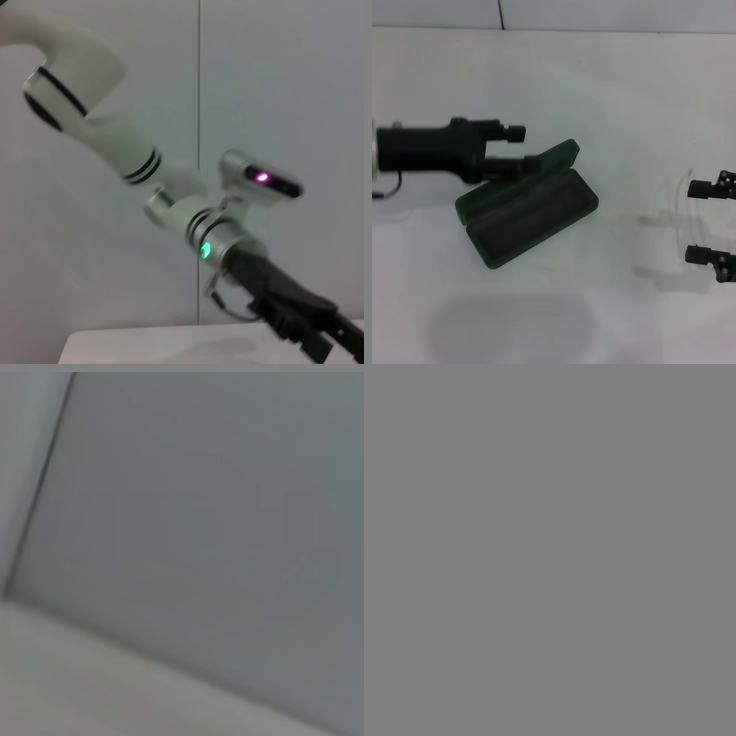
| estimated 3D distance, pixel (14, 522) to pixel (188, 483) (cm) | 15 |
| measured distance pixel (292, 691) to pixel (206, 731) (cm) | 13 |
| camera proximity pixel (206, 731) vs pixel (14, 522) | pixel (206, 731) |
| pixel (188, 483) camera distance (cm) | 90 |
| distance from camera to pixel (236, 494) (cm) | 89 |
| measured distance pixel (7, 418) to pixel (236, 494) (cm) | 20 |
